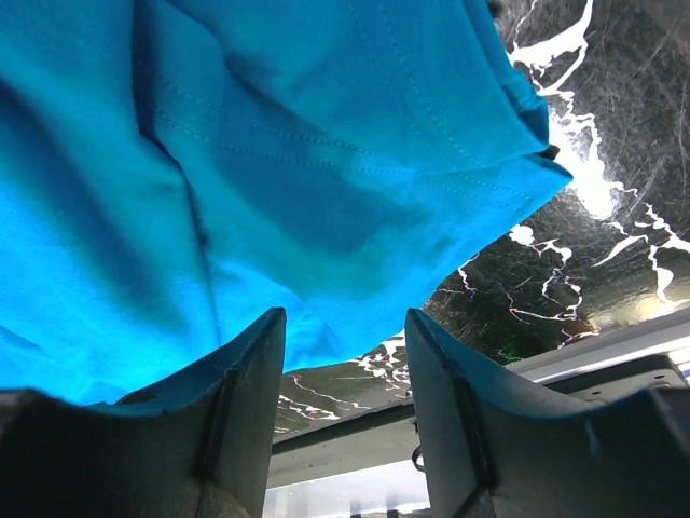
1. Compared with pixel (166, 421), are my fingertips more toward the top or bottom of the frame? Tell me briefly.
The fingertips are nearer the top of the frame than pixel (166, 421).
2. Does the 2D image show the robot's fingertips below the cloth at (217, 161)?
Yes.
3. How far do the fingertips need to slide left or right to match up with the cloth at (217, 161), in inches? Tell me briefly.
About 1.5 inches to the left.
